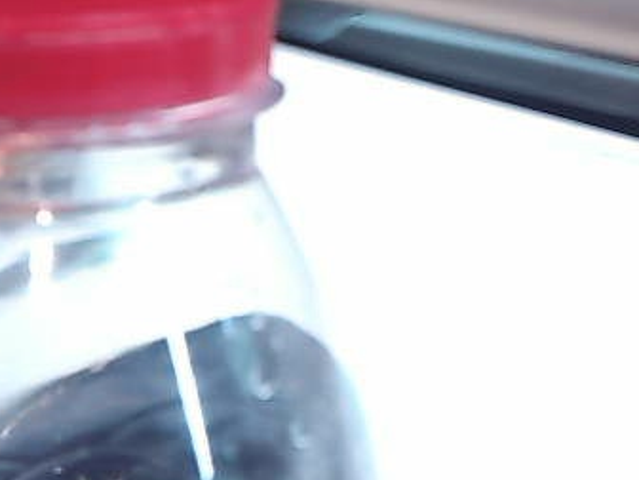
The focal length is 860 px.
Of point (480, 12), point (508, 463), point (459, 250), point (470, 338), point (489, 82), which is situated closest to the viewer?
point (508, 463)

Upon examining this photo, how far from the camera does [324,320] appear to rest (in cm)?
41.1

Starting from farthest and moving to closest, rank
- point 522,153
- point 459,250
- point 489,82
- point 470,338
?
point 489,82 > point 522,153 > point 459,250 > point 470,338

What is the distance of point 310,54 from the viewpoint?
0.586 m

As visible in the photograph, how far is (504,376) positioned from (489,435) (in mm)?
28

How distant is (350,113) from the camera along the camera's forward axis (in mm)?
525

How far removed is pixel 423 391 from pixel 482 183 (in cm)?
13.0

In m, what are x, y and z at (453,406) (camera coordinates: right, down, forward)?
(0.053, 0.066, 0.364)

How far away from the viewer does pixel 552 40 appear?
1.742ft

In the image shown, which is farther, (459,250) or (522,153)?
(522,153)

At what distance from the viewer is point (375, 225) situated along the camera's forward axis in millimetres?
450

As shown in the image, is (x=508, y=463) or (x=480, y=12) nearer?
(x=508, y=463)

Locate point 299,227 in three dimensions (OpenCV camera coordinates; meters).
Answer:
(-0.011, -0.007, 0.461)

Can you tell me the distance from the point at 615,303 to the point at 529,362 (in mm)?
47

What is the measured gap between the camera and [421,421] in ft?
1.187

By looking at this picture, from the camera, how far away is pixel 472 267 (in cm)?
41.6

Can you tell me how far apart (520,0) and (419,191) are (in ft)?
0.565

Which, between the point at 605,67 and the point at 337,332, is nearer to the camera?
the point at 337,332

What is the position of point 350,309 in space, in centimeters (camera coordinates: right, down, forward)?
(1.4, 3.2, 41.3)

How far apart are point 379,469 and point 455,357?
6.1cm

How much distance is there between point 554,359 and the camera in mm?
371

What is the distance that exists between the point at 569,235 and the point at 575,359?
0.232ft

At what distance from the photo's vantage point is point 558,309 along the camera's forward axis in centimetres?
38.8
